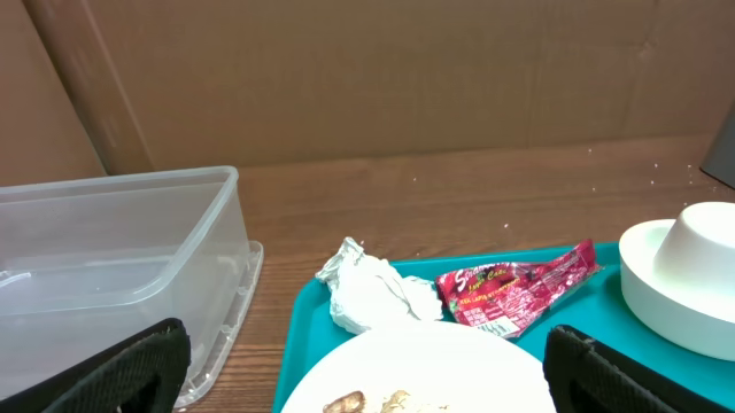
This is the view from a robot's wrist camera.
**State whether the teal tray located at (x=593, y=310) appears to the left or right of the gripper in the photo.**
Right

**Relative to the white plate located at (x=440, y=360), which way is the white bowl located at (x=678, y=252) in the photo: right or left?**
Right

**In the picture, would the white bowl located at (x=678, y=252) be moved right or left to get to the red wrapper?**
Left

**vertically in the picture, does the white plate located at (x=440, y=360) go down or up to reach the white bowl located at (x=678, y=252)?**
Up

**in the photo, does the white plate located at (x=440, y=360) have to go down or up to get to the red wrapper?**
Up

